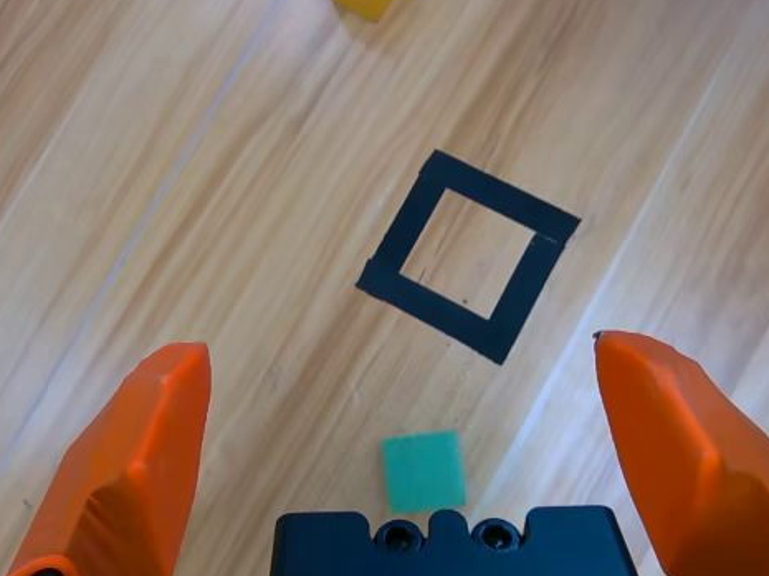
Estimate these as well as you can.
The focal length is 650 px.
Depth reading at the green cube @ (422, 464) (cm)? A rough figure will do. Format: JSON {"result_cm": 35}
How about the black tape square @ (491, 336), does it exceed 20cm across? Format: JSON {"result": false}
Find the distance between the green cube @ (422, 464) and the black tape square @ (491, 336). Measure in cm. A rough figure will do. Format: JSON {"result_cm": 9}
